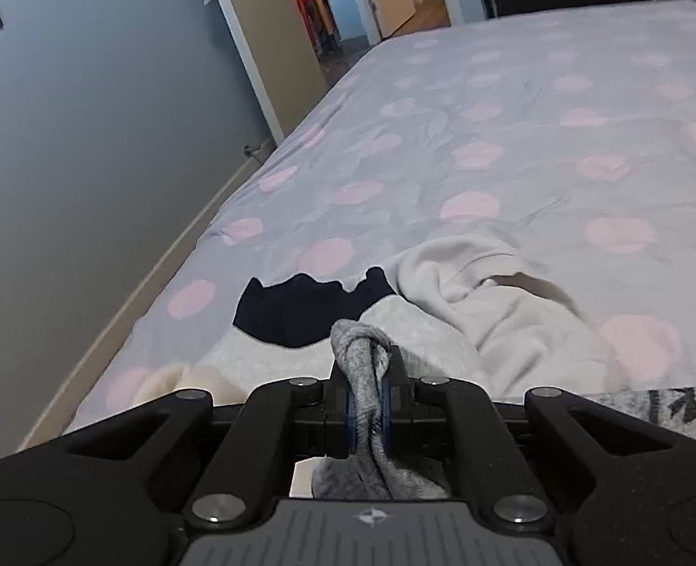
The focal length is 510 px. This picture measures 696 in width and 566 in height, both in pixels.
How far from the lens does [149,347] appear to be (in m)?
0.578

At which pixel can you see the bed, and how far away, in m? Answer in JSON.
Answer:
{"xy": [609, 134], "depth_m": 0.610}

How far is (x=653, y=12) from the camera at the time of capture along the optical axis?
948mm

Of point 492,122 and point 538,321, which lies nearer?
point 538,321

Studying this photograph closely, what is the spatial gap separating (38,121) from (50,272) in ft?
1.356

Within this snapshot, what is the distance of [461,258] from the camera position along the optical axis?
18.64 inches

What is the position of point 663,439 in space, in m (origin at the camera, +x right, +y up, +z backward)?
(0.051, -0.027, -0.069)

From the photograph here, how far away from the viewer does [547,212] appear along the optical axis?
53.1 centimetres

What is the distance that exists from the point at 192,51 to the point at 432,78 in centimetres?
105.9

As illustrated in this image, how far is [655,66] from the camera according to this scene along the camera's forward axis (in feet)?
2.373

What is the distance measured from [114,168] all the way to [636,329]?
56.63 inches

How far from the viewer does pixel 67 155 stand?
1.242 meters

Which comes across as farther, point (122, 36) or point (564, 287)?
point (122, 36)

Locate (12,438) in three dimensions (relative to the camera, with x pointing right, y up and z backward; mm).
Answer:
(-895, -441, -1098)

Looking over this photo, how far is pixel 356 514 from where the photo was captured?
0.061 metres

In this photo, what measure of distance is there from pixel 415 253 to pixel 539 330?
157 mm

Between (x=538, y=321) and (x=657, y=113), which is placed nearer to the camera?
(x=538, y=321)

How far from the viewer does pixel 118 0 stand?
131.0 centimetres
